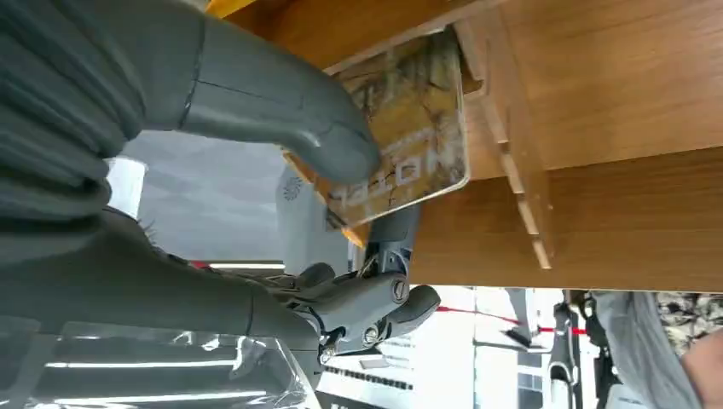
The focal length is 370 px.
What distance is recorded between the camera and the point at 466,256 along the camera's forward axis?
0.674 feet

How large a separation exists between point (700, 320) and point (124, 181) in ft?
10.496

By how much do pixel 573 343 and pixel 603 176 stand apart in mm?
1916

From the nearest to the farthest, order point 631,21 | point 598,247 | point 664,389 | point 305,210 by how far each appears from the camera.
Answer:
1. point 631,21
2. point 598,247
3. point 664,389
4. point 305,210

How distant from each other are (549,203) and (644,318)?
65.5cm

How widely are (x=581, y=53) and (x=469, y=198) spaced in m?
0.095

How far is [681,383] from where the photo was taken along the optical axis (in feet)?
1.999

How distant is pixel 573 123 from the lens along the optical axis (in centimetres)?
16.6

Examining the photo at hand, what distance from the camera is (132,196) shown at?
2795 millimetres

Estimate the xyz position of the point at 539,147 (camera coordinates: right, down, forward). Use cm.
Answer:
(8.8, -2.9, 18.2)

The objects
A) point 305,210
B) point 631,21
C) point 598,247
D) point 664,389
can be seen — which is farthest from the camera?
point 305,210

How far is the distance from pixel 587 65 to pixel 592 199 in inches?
2.60

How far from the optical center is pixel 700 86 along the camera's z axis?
13.8 centimetres

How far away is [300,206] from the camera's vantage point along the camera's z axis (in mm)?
1229

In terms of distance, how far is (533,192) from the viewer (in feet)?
0.510

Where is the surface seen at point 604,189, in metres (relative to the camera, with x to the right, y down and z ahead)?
(0.116, -0.008, 0.175)

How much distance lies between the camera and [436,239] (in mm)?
219

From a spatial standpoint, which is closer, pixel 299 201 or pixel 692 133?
pixel 692 133

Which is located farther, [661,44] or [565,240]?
[565,240]

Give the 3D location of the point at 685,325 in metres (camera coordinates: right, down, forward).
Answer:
(0.526, 0.192, 0.593)

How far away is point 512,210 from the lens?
0.199 metres

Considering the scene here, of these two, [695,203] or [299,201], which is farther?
[299,201]

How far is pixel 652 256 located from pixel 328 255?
1101mm
